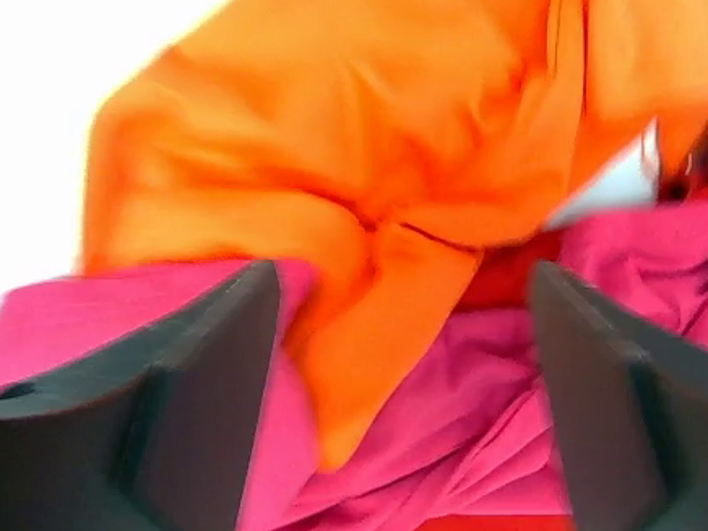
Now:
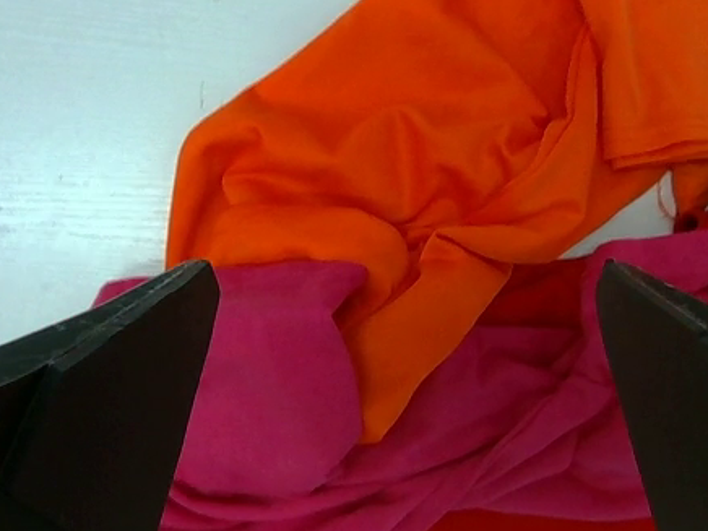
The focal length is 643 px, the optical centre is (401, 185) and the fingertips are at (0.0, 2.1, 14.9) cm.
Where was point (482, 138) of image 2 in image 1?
[449, 97]
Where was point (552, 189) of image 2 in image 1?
[530, 157]
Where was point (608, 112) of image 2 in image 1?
[594, 65]
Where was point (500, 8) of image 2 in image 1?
out of view
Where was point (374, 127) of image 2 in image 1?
[320, 89]
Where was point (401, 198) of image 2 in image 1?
[354, 173]
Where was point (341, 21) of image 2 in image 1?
out of view
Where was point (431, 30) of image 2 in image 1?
out of view
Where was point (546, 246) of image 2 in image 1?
[522, 224]
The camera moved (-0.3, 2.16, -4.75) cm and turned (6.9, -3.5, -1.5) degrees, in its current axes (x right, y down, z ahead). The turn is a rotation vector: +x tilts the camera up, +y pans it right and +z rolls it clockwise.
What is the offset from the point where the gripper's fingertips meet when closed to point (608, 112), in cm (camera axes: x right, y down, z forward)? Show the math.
Match in image 1: (594, 65)
Lens distortion: small
Corrected for the turn = (594, 65) rotated by (-6.9, 3.5, 1.5) degrees = (637, 148)
Disparity in y = 148 - 112 = 36 px
Pixels from centre = 148 - 185 = -37 px
Depth = (focal length * move down - pixels from centre * move ahead) / disparity = (643 * 2.16 - (-37) * (-4.75)) / 36 = (1388.88 - 175.75) / 36 = 1213.13 / 36 = 33.7 cm
Right of the camera = (x - centre x) * depth / focal length = (608 - 401) * 33.7 / 643 = 10.8 cm
Down from the camera = (y - centre y) * depth / focal length = (112 - 185) * 33.7 / 643 = -3.8 cm
From the fingertips = (right, down, depth) - fingertips = (10.8, -3.8, 33.7) - (0.0, 2.1, 14.9) = (10.8, -5.9, 18.8) cm
Between the fingers? no
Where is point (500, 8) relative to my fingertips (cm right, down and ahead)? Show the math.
Match in image 1: out of view, so can't triangulate
Depth by eye ≈ 36.0 cm
Right of the camera = (x - centre x) * depth / focal length = (500 - 401) * 36.0 / 643 = 5.5 cm
Down from the camera = (y - centre y) * depth / focal length = (8 - 185) * 36.0 / 643 = -9.9 cm
From the fingertips = (right, down, depth) - fingertips = (5.5, -9.9, 36.0) - (0.0, 2.1, 14.9) = (5.5, -12.0, 21.1) cm
Between the fingers? no
